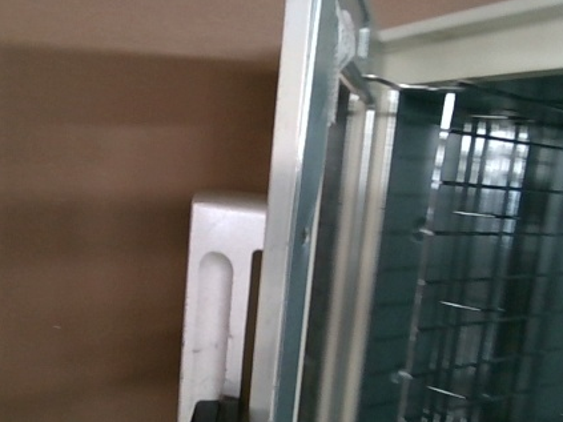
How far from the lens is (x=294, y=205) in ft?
0.423

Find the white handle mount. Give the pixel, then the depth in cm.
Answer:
(216, 312), 16.7 cm

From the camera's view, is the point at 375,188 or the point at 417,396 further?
the point at 417,396

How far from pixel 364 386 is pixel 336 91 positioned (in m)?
0.187

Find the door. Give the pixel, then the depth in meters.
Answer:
(305, 258), 0.135 meters

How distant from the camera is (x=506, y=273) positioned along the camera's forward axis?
1.134 ft

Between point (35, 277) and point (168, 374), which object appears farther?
point (168, 374)

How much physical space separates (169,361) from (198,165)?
0.110 m

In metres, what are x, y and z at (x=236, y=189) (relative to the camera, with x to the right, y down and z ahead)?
(-0.026, -0.012, 0.290)

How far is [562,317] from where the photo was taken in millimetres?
368

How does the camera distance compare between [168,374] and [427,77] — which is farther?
[168,374]

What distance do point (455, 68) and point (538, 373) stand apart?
25.5cm

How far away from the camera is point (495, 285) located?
342mm

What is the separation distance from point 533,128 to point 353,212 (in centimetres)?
12.8

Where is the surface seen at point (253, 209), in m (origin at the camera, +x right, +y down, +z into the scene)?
(-0.009, 0.000, 0.167)

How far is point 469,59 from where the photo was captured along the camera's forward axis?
22.7cm

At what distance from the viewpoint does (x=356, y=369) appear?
28.0cm

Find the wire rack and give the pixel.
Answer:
(493, 312)

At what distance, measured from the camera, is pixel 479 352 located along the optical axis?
0.345 metres

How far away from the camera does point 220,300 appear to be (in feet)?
0.550
